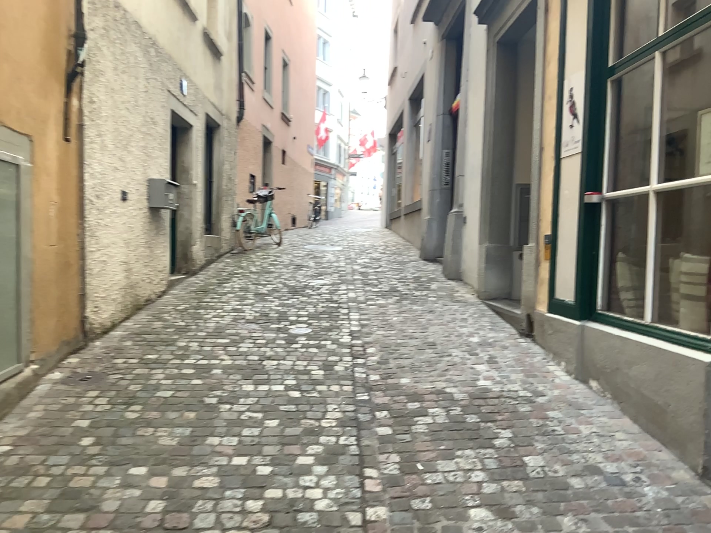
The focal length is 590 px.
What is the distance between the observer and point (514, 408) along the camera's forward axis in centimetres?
341

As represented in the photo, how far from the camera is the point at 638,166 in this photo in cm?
374

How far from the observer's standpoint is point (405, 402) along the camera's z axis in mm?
3523

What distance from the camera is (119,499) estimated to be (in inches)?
95.8

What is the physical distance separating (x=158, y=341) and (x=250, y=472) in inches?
88.5

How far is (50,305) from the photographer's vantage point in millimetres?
3859

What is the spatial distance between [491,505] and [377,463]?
22.6 inches

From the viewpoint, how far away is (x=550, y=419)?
3244 mm

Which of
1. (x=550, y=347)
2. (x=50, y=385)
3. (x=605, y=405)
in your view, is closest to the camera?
(x=605, y=405)

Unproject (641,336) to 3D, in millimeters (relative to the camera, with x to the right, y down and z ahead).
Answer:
(1545, 366, 3139)

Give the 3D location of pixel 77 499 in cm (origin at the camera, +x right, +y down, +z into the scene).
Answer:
(-111, 95, 243)

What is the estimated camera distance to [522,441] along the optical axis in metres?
2.99

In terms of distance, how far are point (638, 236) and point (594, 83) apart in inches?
39.5

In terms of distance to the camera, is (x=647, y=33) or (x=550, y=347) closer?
(x=647, y=33)

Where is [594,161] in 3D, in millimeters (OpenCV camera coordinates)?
(1570, -679, 3807)

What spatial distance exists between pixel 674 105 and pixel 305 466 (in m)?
3.24

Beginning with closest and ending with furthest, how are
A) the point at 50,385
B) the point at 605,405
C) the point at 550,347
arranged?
1. the point at 605,405
2. the point at 50,385
3. the point at 550,347

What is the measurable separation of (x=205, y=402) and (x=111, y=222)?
2170 mm

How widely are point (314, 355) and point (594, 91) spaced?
262 centimetres

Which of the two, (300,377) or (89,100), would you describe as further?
(89,100)

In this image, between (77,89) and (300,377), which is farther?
(77,89)

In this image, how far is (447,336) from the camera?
4887 millimetres

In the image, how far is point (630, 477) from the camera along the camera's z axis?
261cm
